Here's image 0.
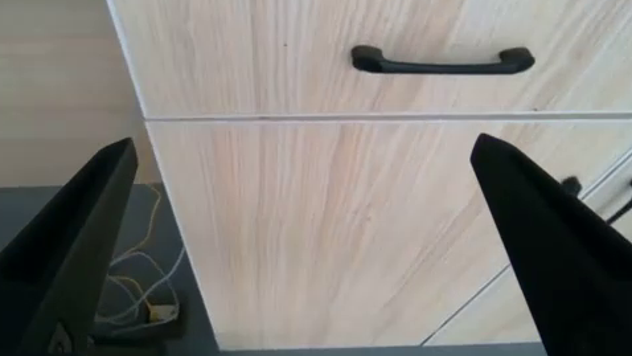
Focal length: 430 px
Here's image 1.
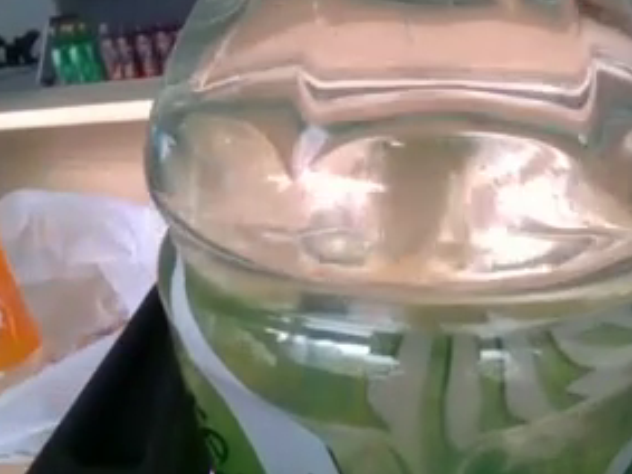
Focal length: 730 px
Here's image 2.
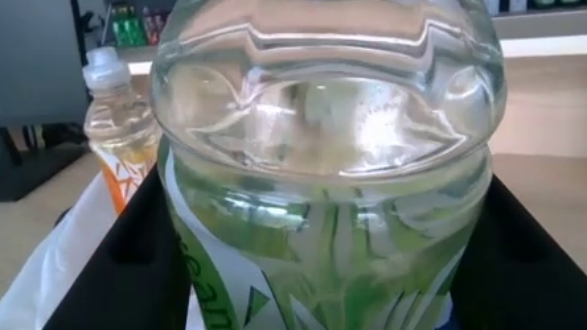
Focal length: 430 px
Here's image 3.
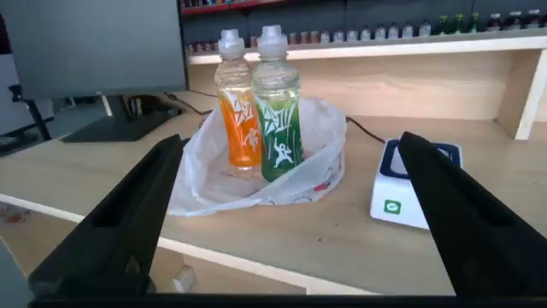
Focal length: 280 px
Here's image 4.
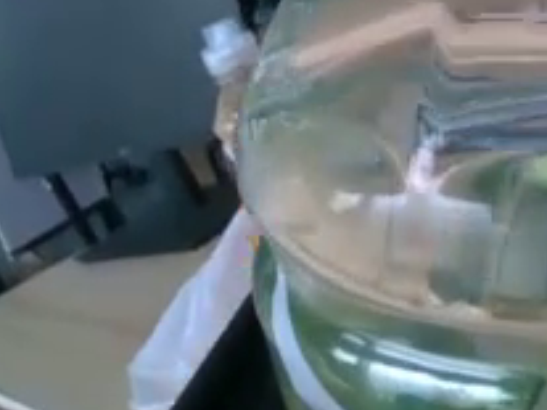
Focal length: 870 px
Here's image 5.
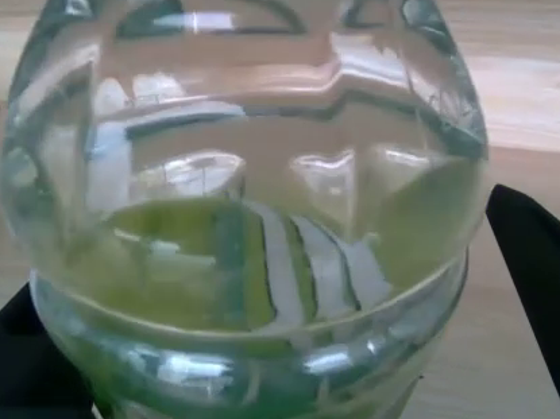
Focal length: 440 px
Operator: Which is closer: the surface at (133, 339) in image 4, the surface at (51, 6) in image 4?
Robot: the surface at (133, 339) in image 4
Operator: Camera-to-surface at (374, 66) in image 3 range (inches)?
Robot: 26 inches
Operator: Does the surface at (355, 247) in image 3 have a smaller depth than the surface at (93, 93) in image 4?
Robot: yep
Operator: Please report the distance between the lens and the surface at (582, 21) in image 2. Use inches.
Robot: 18 inches
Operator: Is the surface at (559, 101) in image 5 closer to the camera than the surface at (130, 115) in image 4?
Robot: yep
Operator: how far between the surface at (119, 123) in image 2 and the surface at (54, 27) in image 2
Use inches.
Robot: 15 inches
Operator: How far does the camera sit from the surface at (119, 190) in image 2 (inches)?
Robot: 17 inches
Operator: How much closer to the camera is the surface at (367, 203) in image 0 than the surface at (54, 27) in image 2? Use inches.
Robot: 7 inches
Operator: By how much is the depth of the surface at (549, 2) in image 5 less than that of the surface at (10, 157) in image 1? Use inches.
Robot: 25 inches
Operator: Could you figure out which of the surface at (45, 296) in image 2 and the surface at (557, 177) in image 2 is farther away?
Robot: the surface at (557, 177) in image 2
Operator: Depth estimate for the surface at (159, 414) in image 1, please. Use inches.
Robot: 3 inches
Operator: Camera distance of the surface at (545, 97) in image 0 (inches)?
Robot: 15 inches
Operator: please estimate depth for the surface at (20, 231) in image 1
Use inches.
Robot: 28 inches
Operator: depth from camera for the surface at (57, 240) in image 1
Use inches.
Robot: 28 inches
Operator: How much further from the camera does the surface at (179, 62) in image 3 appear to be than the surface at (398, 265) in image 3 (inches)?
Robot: 15 inches
